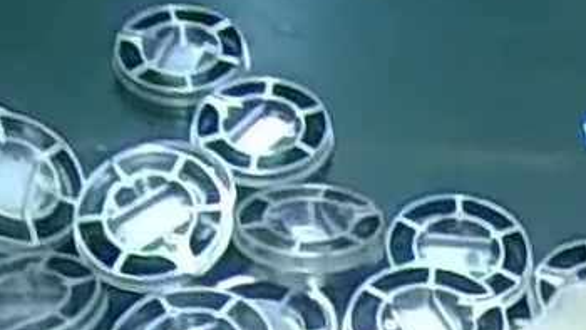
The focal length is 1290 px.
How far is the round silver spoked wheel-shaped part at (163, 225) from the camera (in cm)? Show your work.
Endpoints: (73, 217), (234, 217)
Real size ≈ 4.1 cm
Size in pixels = 234 - 73 = 161 px
Distance from the camera = focal length × real size / size in pixels = 1290 × 4.1 / 161 = 32.9 cm
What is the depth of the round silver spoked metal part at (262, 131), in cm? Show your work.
Endpoints: (189, 132), (334, 132)
Real size ≈ 4.1 cm
Size in pixels = 334 - 189 = 145 px
Distance from the camera = focal length × real size / size in pixels = 1290 × 4.1 / 145 = 36.5 cm
